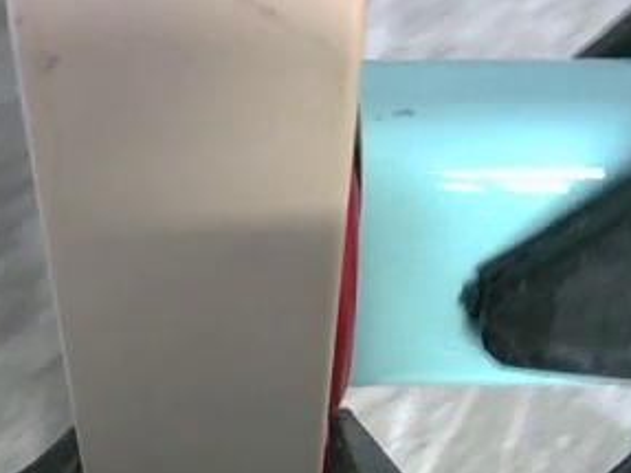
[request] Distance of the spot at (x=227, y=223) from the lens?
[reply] 8.4 cm
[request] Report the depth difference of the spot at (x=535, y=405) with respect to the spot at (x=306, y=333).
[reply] 24.4 cm
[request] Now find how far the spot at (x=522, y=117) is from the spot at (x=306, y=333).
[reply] 3.7 cm
